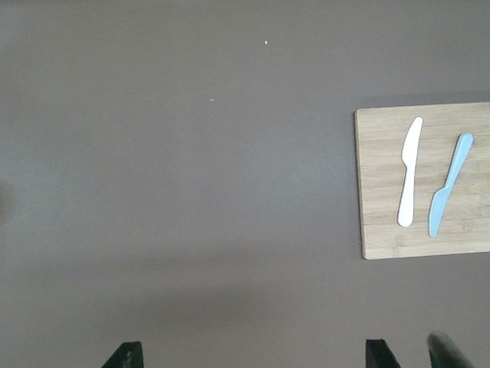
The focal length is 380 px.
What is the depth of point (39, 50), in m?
0.596
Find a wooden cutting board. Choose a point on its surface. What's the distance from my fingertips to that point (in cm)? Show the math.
Where the fingertips would meet: at (254, 346), depth ≈ 16.4 cm
Wooden cutting board: at (481, 221), depth ≈ 59.8 cm
Forward = object depth - fingertip depth = 59.8 - 16.4 = 43.4 cm
Right of the fingertips ≈ 33.4 cm
Down from the fingertips ≈ -4.0 cm
Distance = sqrt(forward^2 + right^2 + down^2) = sqrt(43.4^2 + 33.4^2 + (-4.0)^2) = 54.9 cm
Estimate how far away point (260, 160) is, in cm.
60.3
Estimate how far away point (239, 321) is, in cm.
60.3
